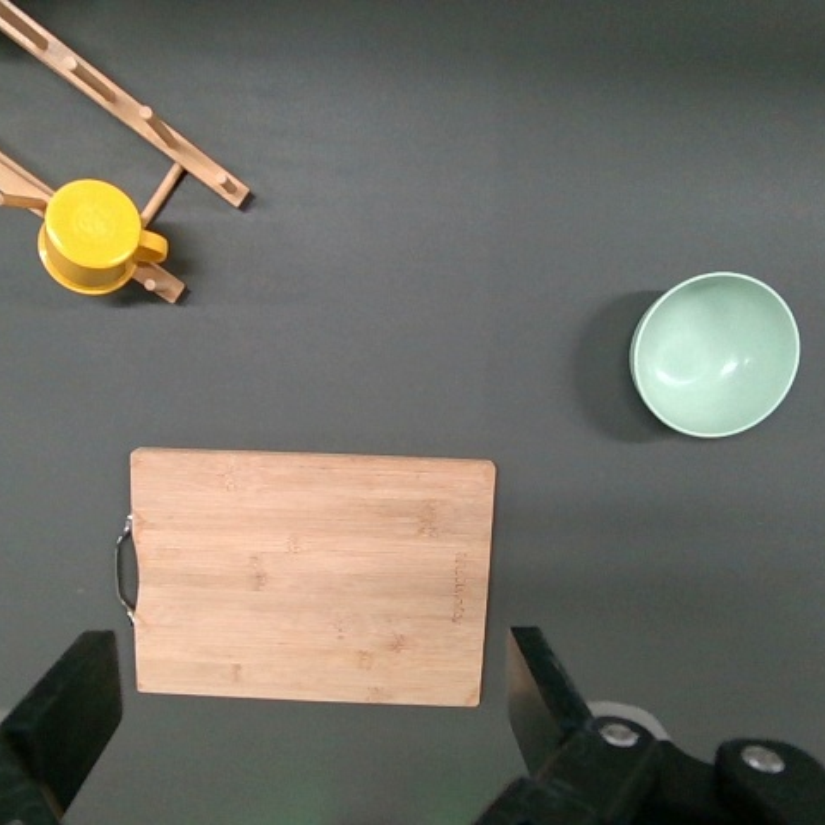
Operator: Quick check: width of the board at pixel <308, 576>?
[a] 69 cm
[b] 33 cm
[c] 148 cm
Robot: b
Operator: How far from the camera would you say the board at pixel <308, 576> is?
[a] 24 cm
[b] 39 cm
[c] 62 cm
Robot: c
